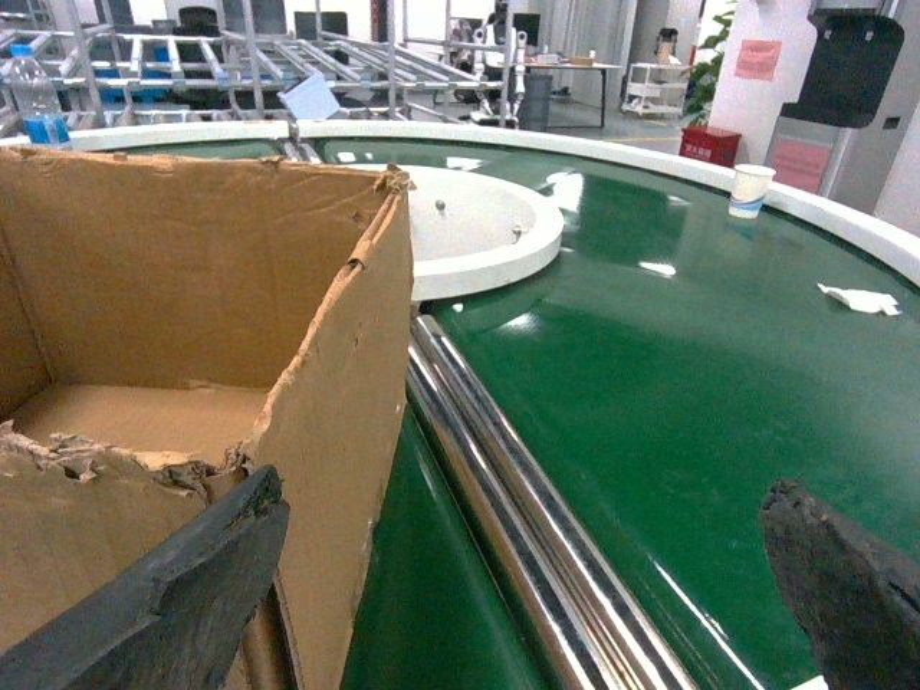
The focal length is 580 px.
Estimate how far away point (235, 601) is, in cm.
8.5
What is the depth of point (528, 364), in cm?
60.0
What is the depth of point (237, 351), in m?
0.47
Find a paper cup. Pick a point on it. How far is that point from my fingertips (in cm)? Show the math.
Where the fingertips would meet: pixel (521, 486), depth: about 10.1 cm
Paper cup: pixel (749, 187), depth: about 105.8 cm
Ahead = object depth - fingertip depth = 105.8 - 10.1 = 95.7 cm
Right of the fingertips: about 50.7 cm
Down from the fingertips: about -33.6 cm
Straight-line distance = sqrt(ahead^2 + right^2 + down^2) = sqrt(95.7^2 + 50.7^2 + (-33.6)^2) = 113.4 cm
